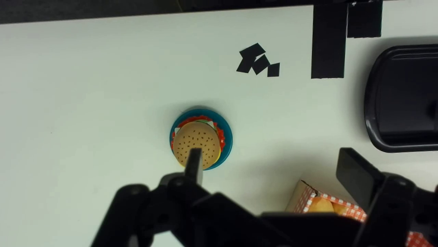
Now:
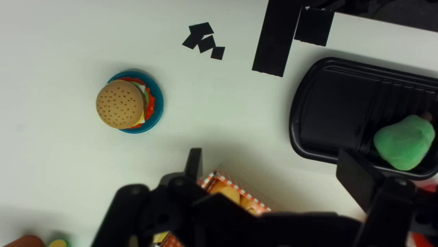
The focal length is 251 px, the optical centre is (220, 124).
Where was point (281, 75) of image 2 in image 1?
[342, 76]
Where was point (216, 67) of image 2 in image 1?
[274, 84]
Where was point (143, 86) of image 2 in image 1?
[211, 122]
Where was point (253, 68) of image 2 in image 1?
[312, 77]
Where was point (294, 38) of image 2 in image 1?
[347, 37]
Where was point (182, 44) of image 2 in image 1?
[236, 70]
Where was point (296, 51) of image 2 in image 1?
[352, 49]
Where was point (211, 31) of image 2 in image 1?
[263, 51]
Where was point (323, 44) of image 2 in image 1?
[378, 35]
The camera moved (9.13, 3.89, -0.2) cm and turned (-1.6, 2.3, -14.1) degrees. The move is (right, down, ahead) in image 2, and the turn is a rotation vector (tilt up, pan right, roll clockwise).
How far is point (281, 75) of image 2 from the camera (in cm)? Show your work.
Same point in image 1: (342, 76)
Lens distortion: small
Without the rotation = (342, 76) rotated by (1.6, -2.3, 14.1) degrees = (339, 99)
Disparity in x = 339 − 281 = 58 px
Pixels from centre = 339 − 220 = 119 px
Depth = (focal length × move right − pixels from centre × move ahead) / disparity = (251 × 9.13 − 119 × (-0.2)) / 58 = (2291.63 − (-23.8)) / 58 = 2315.43 / 58 = 39.9 cm
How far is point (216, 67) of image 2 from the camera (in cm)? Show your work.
Same point in image 1: (274, 84)
Lens distortion: small
Without the rotation = (274, 84) rotated by (1.6, -2.3, 14.1) degrees = (273, 90)
Disparity in x = 273 − 216 = 57 px
Pixels from centre = 273 − 220 = 53 px
Depth = (focal length × move right − pixels from centre × move ahead) / disparity = (251 × 9.13 − 53 × (-0.2)) / 57 = (2291.63 − (-10.6)) / 57 = 2302.23 / 57 = 40.4 cm
